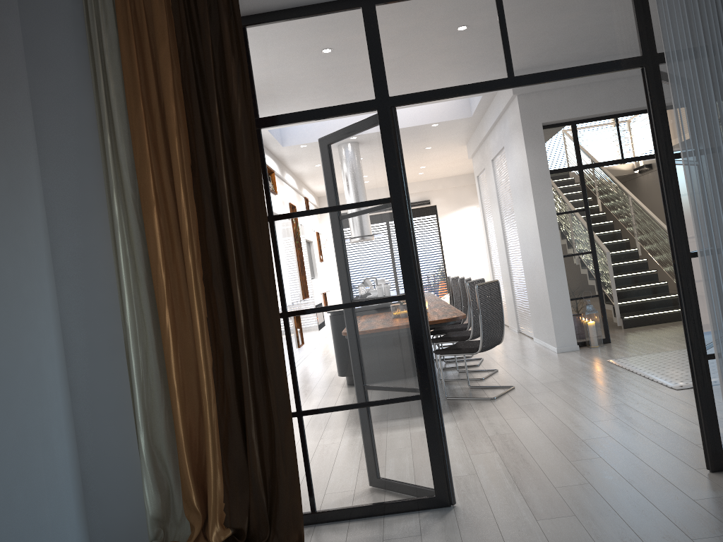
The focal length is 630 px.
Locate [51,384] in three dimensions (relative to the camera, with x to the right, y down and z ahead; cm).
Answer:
(-147, 62, 297)

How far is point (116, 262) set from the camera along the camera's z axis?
307cm

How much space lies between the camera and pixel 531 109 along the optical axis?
740 cm

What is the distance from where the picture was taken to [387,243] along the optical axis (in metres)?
3.27

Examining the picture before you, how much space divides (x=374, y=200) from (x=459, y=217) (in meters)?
12.7

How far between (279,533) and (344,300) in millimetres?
1152

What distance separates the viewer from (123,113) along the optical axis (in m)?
3.09

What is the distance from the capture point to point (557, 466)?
11.7ft

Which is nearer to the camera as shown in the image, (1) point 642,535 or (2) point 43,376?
(1) point 642,535

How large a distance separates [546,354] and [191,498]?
5325 mm

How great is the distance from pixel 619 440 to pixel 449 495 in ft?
4.32

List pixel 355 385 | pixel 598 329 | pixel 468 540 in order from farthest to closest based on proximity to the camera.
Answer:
1. pixel 598 329
2. pixel 355 385
3. pixel 468 540

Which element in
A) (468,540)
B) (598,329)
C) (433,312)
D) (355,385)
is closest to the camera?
(468,540)

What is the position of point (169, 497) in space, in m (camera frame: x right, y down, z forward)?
(-0.93, 1.18, 3.03)

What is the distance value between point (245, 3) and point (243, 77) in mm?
486

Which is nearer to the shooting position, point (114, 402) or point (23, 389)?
point (23, 389)

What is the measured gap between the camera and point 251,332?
2965mm

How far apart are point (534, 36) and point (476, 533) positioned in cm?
248

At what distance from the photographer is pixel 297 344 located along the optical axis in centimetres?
329

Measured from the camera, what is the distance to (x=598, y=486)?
126 inches

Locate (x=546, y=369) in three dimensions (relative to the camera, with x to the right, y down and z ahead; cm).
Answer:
(191, 118, 644)

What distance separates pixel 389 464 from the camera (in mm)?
3248
